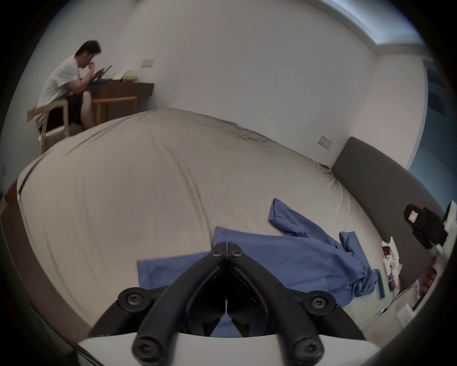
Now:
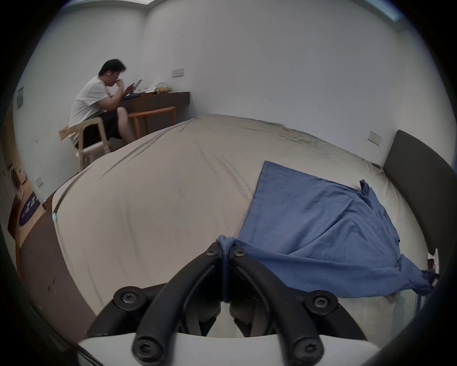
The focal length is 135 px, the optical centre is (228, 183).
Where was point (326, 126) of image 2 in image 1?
[278, 128]
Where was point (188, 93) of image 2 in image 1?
[153, 84]
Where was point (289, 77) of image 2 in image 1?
[249, 80]
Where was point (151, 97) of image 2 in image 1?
[117, 84]
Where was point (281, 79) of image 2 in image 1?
[242, 82]
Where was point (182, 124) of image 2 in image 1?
[141, 114]
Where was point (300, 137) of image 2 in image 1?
[250, 136]
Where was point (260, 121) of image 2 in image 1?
[215, 118]
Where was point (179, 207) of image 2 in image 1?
[126, 183]
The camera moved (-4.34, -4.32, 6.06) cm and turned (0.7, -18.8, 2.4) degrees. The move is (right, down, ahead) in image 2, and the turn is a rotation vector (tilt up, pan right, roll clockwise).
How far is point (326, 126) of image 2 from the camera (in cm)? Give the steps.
Same point in image 1: (278, 128)
Lens distortion: too large to triangulate
Depth by eye ≈ 96.2 cm
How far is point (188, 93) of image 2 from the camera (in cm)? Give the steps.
Same point in image 1: (153, 84)
Lens distortion: too large to triangulate
Depth by eye ≈ 125.4 cm
